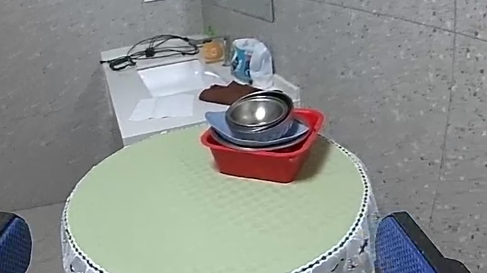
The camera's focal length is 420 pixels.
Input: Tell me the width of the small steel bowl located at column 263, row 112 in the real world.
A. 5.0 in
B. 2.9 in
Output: A
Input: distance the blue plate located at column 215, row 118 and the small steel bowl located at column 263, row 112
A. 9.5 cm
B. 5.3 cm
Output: A
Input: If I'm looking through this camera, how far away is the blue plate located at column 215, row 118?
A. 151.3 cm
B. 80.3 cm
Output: B
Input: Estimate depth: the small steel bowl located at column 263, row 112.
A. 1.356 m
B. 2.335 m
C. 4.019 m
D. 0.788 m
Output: D
